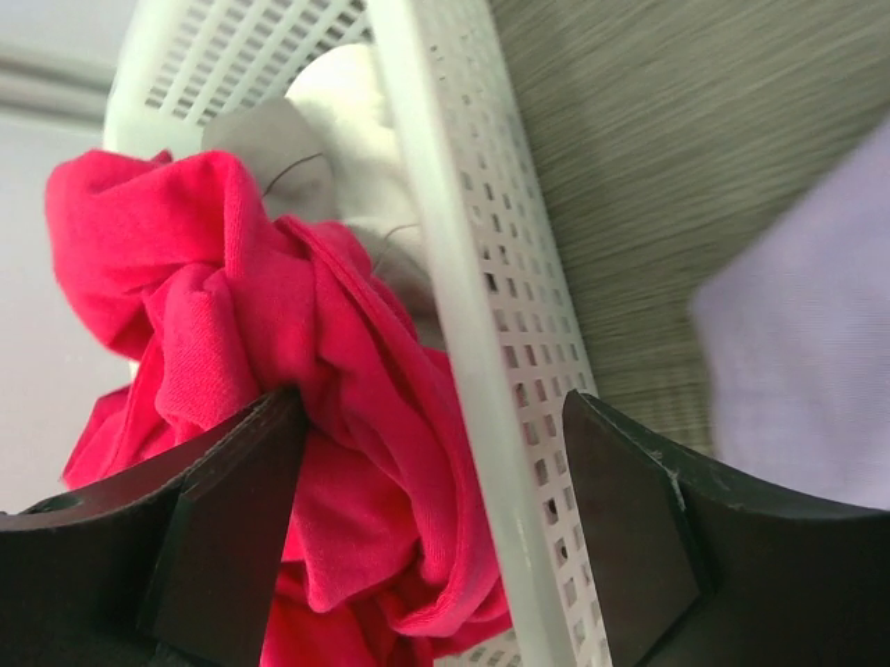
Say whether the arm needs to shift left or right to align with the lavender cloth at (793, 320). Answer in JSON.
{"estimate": "right"}
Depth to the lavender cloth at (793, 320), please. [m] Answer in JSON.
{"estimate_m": 0.166}
